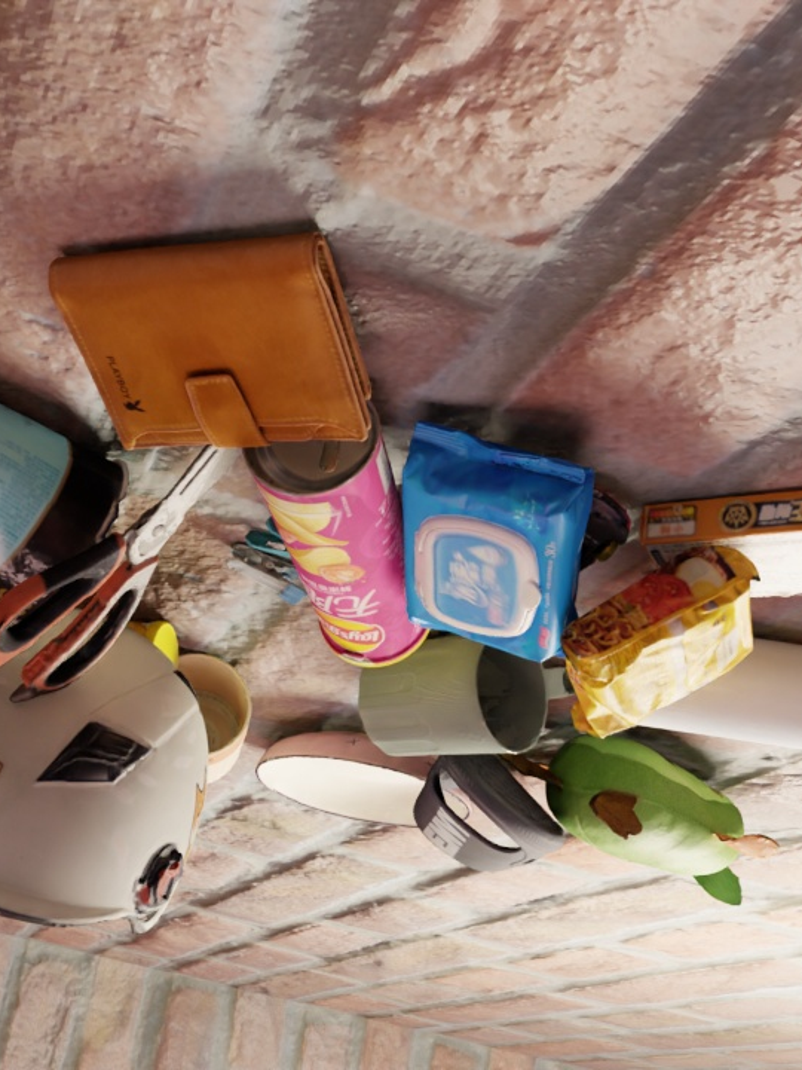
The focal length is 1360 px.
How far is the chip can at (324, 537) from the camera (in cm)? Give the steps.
Edge pixels: (312, 439), (381, 665)
Real size across the line of sight: about 12.9 cm
Apparent size = sqrt((381 - 312)^2 + (665 - 439)^2) = 236 px
Depth = focal length * real size / apparent size = 1360 * 12.9 / 236 = 74.3 cm
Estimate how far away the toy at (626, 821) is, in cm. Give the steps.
Edge pixels: (508, 760), (735, 873)
Real size across the line of sight: about 19.7 cm
Apparent size = sqrt((735 - 508)^2 + (873 - 760)^2) = 254 px
Depth = focal length * real size / apparent size = 1360 * 19.7 / 254 = 105.5 cm
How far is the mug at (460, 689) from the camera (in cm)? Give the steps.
Edge pixels: (357, 700), (563, 694)
Real size across the line of sight: about 14.3 cm
Apparent size = sqrt((563 - 357)^2 + (700 - 694)^2) = 206 px
Depth = focal length * real size / apparent size = 1360 * 14.3 / 206 = 94.4 cm
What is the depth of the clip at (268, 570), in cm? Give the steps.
Edge pixels: (237, 542), (306, 599)
Real size across the line of sight: about 5.8 cm
Apparent size = sqrt((306 - 237)^2 + (599 - 542)^2) = 89 px
Depth = focal length * real size / apparent size = 1360 * 5.8 / 89 = 88.6 cm
